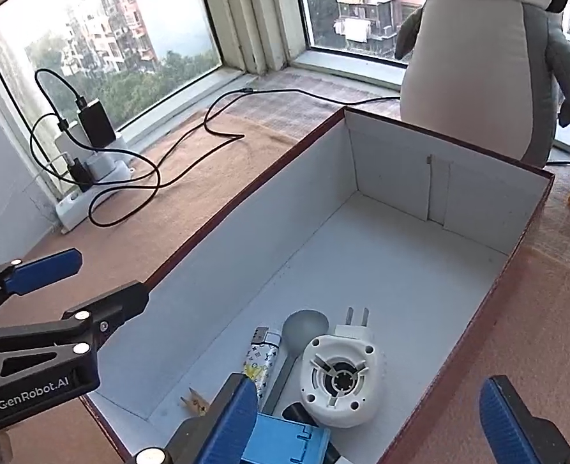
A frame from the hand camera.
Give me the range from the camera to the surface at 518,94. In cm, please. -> The camera is 31 centimeters from the surface at 518,94.
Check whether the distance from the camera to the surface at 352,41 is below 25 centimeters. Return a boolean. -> False
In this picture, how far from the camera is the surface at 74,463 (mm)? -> That's 278 millimeters.
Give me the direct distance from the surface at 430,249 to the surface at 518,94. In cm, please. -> About 17 centimeters.
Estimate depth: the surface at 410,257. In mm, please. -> Close to 334 millimeters.
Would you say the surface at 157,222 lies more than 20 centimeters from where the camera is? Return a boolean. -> True
